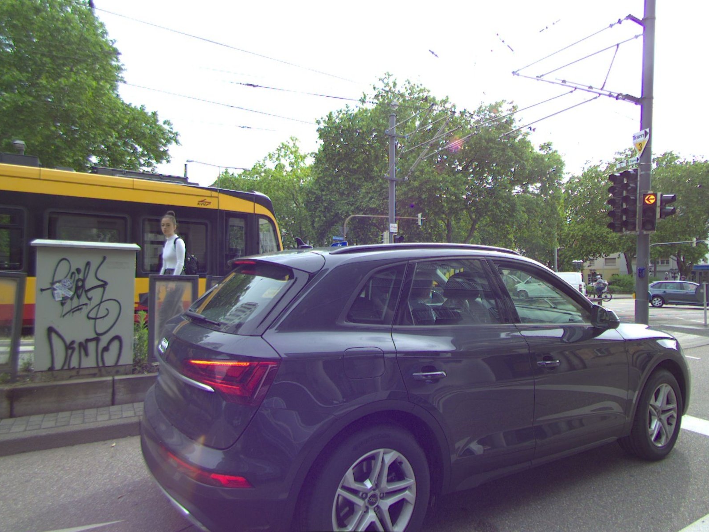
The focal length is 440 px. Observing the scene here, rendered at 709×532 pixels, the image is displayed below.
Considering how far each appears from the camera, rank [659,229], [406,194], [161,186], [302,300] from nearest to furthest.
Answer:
[302,300] < [161,186] < [406,194] < [659,229]

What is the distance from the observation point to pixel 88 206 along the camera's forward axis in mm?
9068

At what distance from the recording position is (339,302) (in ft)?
7.24

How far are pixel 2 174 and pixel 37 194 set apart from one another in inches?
25.0

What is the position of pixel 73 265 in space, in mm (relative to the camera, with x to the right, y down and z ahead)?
(-2609, -7, 4040)

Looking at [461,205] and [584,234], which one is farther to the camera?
[584,234]

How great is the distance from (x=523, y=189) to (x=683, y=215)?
3270 cm

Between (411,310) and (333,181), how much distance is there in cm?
4319

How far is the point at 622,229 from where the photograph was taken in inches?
393

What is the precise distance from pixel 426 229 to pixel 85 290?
166 feet

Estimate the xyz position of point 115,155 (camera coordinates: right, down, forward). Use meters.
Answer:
(-16.31, -7.23, 29.84)

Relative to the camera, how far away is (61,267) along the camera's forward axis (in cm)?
402

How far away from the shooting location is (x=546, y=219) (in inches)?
1715

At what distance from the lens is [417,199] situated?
130 ft

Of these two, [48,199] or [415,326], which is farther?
[48,199]

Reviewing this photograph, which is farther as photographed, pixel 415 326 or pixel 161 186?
pixel 161 186

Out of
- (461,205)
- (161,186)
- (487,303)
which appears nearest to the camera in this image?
(487,303)

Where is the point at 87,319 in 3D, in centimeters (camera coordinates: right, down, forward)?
(-254, 49, 413)

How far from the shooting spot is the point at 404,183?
37.9 meters

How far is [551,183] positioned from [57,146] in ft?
127

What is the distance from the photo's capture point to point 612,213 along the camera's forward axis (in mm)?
10226

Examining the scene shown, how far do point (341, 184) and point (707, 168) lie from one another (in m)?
50.2

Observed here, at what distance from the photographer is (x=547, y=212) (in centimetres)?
4370
